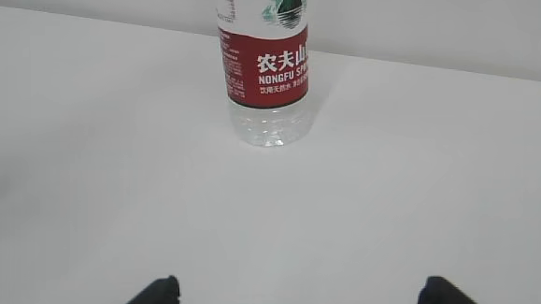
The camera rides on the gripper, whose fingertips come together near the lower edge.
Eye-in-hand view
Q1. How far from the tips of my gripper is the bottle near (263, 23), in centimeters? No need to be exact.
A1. 22cm

